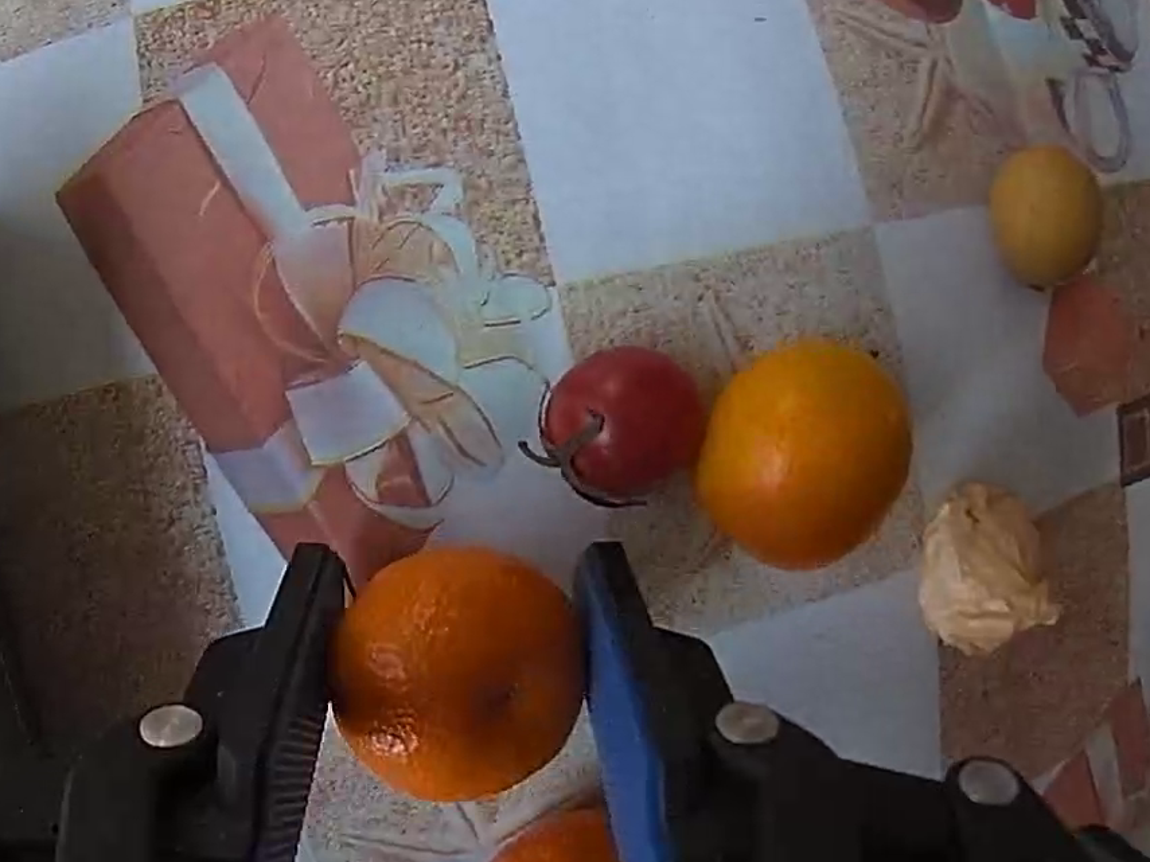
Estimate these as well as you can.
In this image, which is closer: the yellow lemon at <1048, 213> or the mandarin at <456, 669>?
A. the mandarin B. the yellow lemon
A. the mandarin
Quick check: width of the red apple at <627, 420>?
A. 0.024 metres B. 0.013 metres
A. 0.024 metres
Can you measure the mandarin at <456, 669> to the red apple at <627, 420>?
A. 0.030 metres B. 0.021 metres C. 0.044 metres
C. 0.044 metres
